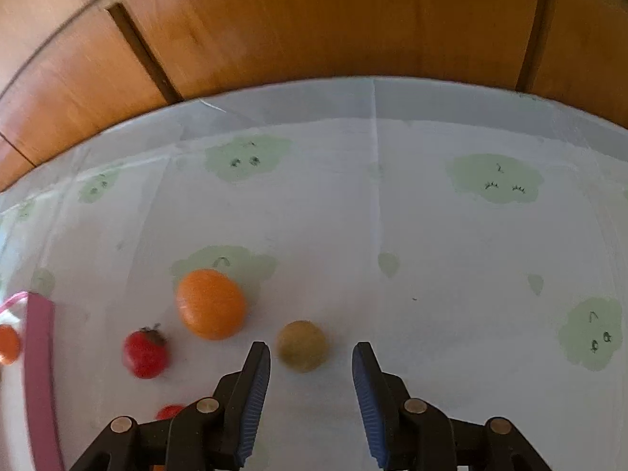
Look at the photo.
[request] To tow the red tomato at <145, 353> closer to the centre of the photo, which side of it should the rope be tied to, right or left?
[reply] Right.
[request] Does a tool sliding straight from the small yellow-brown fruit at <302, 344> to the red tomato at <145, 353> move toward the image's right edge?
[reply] No.
